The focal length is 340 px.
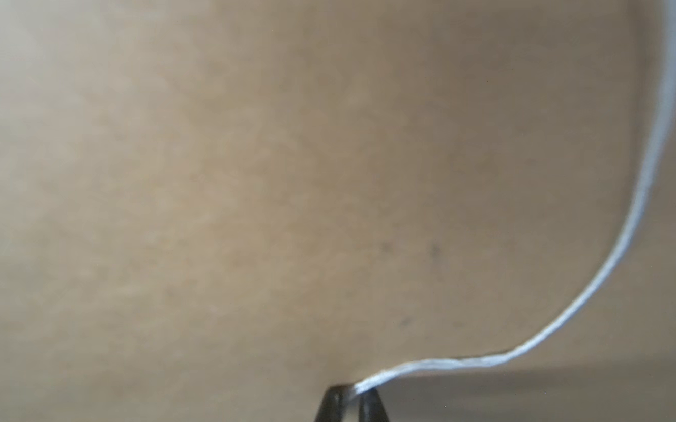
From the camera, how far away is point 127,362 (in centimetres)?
8.4

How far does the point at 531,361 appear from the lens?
3.67 inches

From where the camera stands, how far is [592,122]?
0.194 ft

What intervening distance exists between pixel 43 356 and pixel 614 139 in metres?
0.128

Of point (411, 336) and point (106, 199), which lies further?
point (411, 336)

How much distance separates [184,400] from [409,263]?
0.232 ft

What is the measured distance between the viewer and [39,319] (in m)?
0.078

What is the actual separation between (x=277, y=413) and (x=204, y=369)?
2.9cm

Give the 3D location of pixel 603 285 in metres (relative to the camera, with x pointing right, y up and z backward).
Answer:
(0.063, -0.017, -0.078)

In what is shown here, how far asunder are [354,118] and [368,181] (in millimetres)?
12

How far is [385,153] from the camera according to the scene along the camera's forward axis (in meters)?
0.062

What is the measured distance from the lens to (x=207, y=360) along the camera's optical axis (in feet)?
0.281

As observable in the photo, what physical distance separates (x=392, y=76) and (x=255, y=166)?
29 millimetres

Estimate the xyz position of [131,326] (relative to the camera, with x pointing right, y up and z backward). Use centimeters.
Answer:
(-4.7, -2.5, -8.1)

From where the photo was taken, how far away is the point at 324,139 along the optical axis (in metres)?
0.062

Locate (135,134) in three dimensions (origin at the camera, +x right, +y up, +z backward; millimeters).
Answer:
(-33, 12, -57)

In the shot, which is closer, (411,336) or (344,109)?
(344,109)

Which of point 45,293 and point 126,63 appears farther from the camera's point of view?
point 45,293

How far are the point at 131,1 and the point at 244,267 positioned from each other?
0.159 feet

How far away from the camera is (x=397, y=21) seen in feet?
0.163

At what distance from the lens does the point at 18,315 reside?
77 millimetres
